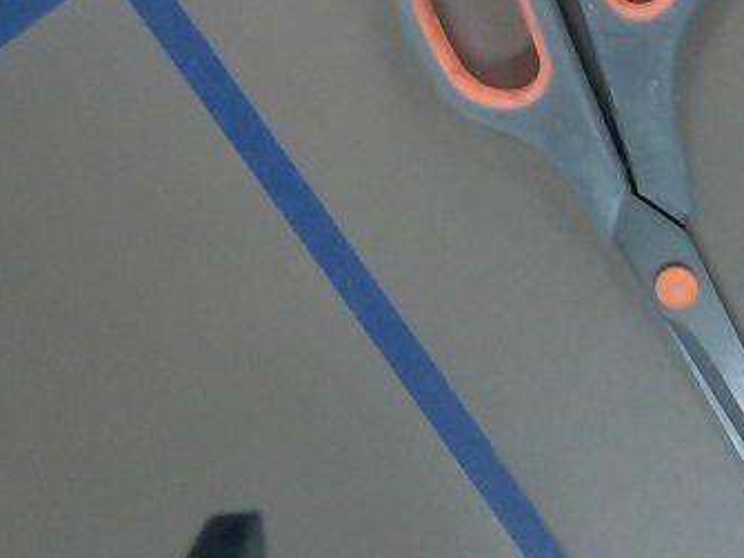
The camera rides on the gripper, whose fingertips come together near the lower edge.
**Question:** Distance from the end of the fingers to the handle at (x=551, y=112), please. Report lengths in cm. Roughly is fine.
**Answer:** 10 centimeters

